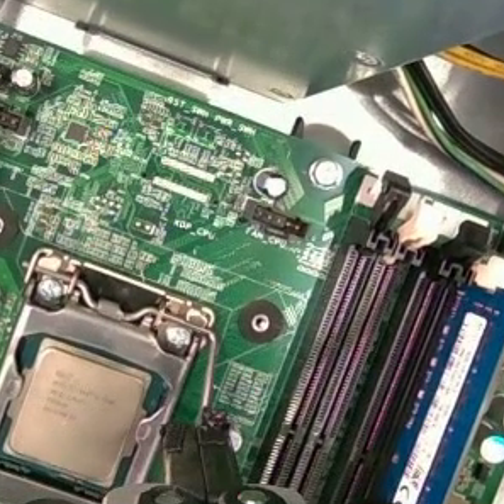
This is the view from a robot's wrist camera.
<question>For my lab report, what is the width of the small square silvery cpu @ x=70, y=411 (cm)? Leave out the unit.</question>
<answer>3.1</answer>
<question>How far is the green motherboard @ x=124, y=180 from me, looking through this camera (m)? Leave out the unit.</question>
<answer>0.178</answer>
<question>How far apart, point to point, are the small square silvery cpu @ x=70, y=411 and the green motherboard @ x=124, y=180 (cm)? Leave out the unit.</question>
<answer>6.2</answer>
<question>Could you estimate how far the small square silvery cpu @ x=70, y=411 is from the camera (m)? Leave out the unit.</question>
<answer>0.174</answer>
